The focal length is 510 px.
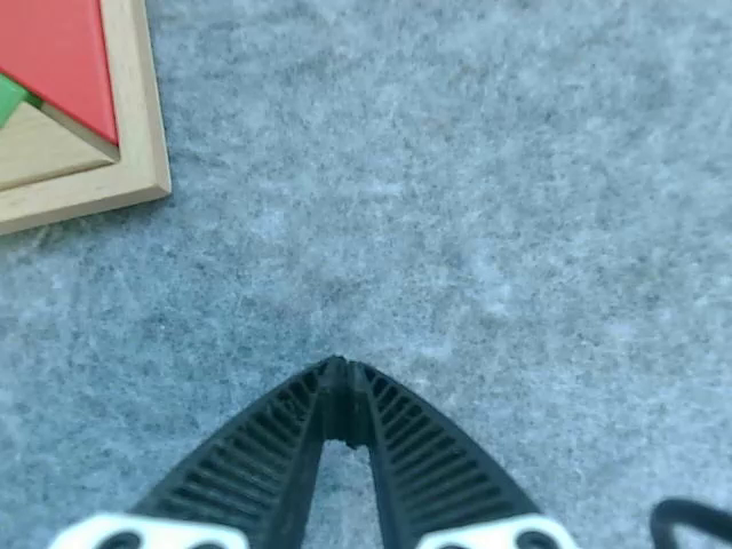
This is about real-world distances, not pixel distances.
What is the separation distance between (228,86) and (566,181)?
10.1cm

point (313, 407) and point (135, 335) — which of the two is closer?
point (313, 407)

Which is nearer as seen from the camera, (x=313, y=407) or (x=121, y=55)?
(x=313, y=407)

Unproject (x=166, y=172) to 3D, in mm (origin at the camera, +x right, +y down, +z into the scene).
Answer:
(-60, -29, 145)

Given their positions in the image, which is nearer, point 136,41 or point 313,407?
point 313,407

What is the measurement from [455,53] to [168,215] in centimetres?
9.5

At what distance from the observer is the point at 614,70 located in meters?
0.145

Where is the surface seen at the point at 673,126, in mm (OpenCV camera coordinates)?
(80, -41, 141)

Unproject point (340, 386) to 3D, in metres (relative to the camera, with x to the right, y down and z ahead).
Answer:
(-0.009, 0.025, 0.117)

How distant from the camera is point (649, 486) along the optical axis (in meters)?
0.128

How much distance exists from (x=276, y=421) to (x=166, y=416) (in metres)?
0.054

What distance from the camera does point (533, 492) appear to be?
0.428ft

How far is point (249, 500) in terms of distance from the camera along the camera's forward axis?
0.273ft

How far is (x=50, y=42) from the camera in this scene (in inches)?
5.84

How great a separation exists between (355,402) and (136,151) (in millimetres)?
92

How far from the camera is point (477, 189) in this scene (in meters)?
0.143

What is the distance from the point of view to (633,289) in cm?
13.6

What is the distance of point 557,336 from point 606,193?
0.041 m

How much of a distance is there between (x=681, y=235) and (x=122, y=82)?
0.520 ft

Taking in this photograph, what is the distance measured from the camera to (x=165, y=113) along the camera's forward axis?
0.153 m

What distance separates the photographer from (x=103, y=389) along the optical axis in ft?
0.467
